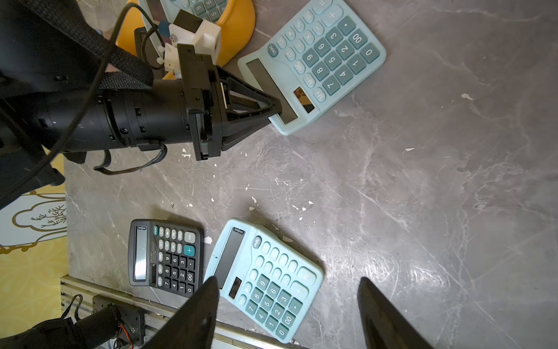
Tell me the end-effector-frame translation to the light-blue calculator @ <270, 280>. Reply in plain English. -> The gripper should go 0.7 inches to the left, 6.2 inches down and 4.8 inches forward.
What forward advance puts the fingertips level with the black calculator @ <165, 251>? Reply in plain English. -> 8.0 inches.
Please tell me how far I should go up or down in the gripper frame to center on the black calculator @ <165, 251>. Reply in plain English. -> The TCP, moving up or down in the gripper's own frame to center on the black calculator @ <165, 251>, needs to go 7.6 inches down.
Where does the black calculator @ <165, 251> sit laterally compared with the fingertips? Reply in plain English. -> Something like 8.6 inches to the left.
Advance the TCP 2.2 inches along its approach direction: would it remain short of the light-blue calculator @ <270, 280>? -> yes
